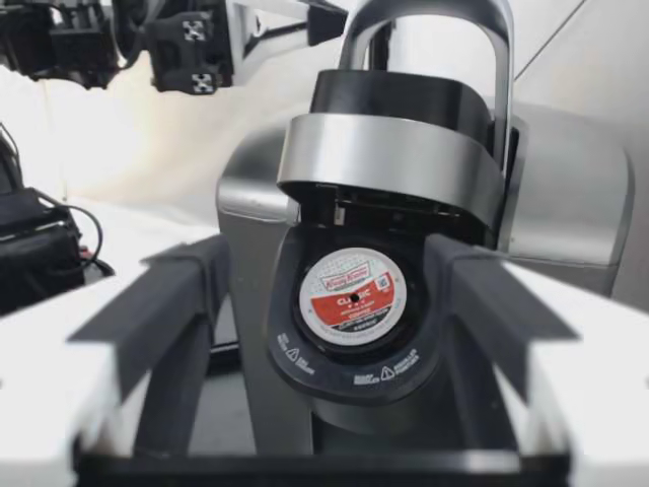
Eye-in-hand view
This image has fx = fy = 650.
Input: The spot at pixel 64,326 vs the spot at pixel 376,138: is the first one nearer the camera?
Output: Yes.
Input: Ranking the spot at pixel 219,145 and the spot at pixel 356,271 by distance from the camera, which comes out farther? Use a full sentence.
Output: Comparing the spot at pixel 356,271 and the spot at pixel 219,145, the more distant object is the spot at pixel 219,145.
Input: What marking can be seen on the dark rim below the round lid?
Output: The rim bears small pale lettering and triangular warning symbols.
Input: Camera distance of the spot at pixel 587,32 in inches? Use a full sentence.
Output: The depth of the spot at pixel 587,32 is 22.4 in.
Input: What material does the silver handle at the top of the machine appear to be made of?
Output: It appears to be made of metal or metal-coloured plastic.
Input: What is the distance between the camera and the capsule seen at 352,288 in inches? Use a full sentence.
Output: The distance between the lens and the capsule seen at 352,288 is 11.9 in.
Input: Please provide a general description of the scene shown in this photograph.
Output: The photograph shows a black and silver coffee machine with its top raised and a single-serve pod sitting in the holder. Blurred gripper fingers extend into the lower part of the view. Part of a robotic arm is visible at the upper left, against a pale background.
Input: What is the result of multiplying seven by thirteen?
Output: Seven multiplied by thirteen equals ninety-one.
